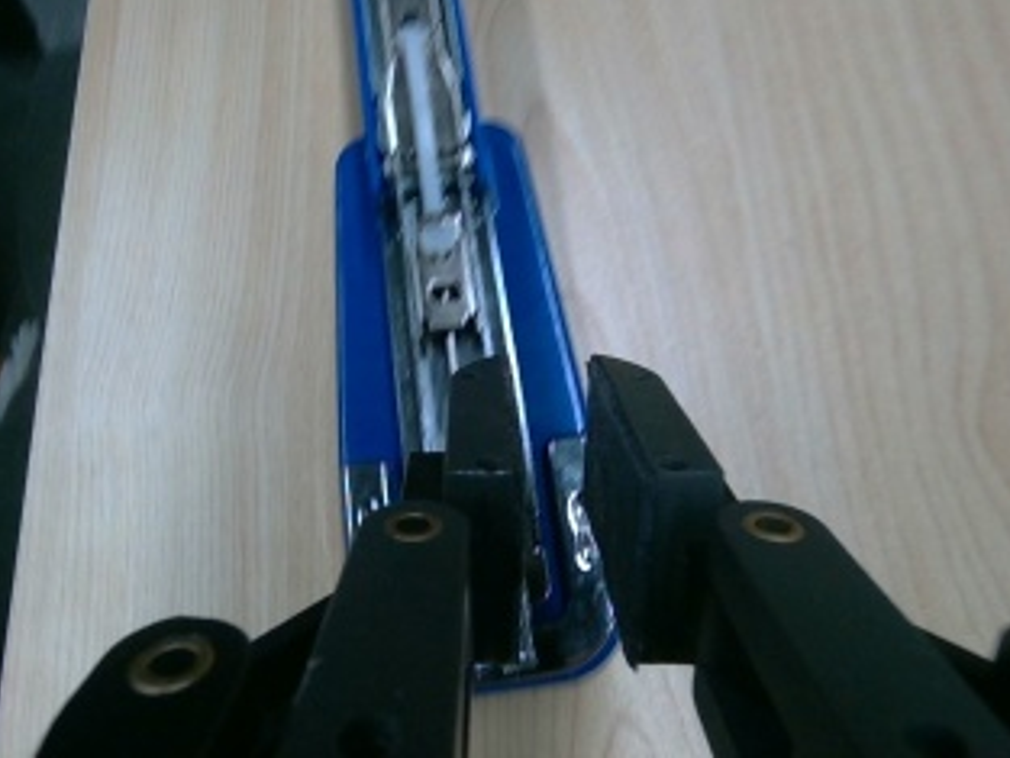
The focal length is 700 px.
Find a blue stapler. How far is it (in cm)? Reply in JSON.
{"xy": [450, 308], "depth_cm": 14.2}
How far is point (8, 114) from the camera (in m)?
0.299
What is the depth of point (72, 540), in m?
0.160
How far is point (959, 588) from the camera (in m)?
0.154
